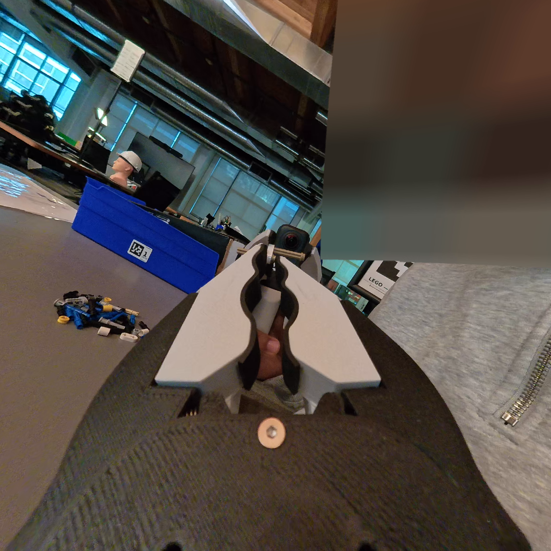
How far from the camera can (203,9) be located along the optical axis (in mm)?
2227

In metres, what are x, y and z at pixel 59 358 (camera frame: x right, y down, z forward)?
(-0.163, 0.063, 0.174)

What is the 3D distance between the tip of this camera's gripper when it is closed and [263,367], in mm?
100

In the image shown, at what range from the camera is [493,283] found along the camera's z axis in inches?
7.81

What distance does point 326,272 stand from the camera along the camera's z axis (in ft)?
8.342

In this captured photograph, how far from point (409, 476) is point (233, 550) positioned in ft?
0.110

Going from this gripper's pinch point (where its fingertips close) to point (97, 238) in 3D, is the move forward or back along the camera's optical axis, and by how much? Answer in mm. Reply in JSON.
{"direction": "forward", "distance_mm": 289}

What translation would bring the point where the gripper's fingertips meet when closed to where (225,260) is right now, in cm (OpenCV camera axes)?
(-11.1, -1.9, 35.6)

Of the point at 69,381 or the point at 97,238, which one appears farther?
the point at 97,238

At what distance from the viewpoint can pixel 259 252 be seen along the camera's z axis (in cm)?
12.4

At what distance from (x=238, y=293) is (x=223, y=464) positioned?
5.9 cm

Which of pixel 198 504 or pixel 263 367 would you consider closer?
pixel 198 504

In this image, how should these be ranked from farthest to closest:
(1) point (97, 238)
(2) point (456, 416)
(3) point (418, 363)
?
1. (1) point (97, 238)
2. (3) point (418, 363)
3. (2) point (456, 416)

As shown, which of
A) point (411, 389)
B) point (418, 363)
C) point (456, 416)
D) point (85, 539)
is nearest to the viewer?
point (85, 539)

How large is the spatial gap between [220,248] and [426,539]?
501 millimetres

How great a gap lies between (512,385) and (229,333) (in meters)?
0.181

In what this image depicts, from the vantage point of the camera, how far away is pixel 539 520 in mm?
103

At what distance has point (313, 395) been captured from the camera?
0.072 meters

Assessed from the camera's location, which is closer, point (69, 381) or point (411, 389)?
point (411, 389)

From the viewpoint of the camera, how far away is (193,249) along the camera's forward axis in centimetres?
44.3

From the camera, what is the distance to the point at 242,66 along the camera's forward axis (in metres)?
3.486

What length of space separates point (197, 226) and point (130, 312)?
10.32 inches

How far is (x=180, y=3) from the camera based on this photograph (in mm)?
2315

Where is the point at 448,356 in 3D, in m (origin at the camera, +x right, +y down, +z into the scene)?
(0.141, 0.066, 0.188)

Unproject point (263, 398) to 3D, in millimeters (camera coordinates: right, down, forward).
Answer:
(-14, 140, 264)

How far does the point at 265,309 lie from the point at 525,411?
0.169 meters

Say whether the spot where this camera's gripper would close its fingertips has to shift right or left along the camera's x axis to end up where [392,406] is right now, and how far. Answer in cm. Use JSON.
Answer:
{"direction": "right", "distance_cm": 3.0}
